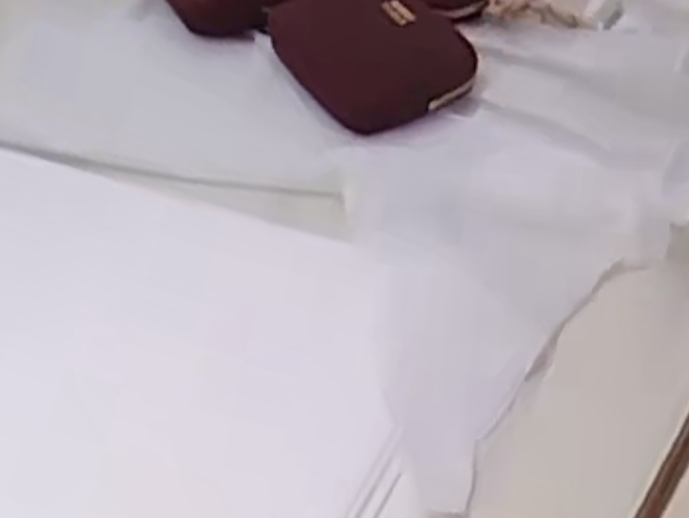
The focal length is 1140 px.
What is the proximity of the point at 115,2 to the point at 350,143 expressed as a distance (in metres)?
0.181

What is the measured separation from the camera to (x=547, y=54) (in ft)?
1.968

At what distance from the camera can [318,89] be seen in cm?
59.8

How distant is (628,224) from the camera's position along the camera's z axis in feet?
1.634

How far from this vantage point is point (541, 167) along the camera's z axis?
0.528 m

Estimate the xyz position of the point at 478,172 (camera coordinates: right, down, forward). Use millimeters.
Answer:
(63, -41, 528)

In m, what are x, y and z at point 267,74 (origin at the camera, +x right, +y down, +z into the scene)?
(-0.043, -0.106, 0.642)

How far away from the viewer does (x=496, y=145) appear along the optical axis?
546mm

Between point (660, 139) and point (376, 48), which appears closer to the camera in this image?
point (660, 139)

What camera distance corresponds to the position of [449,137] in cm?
56.0

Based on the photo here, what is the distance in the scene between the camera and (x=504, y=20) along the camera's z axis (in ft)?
2.045

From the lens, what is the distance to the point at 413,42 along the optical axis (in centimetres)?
59.0

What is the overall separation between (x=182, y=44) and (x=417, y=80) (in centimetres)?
15.7

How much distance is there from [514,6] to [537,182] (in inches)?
5.72

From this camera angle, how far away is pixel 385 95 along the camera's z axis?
0.579 m

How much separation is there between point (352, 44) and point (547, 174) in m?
0.134

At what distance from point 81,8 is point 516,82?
256 millimetres

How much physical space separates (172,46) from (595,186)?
0.272m

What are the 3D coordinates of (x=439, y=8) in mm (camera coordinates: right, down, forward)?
(53, -140, 624)
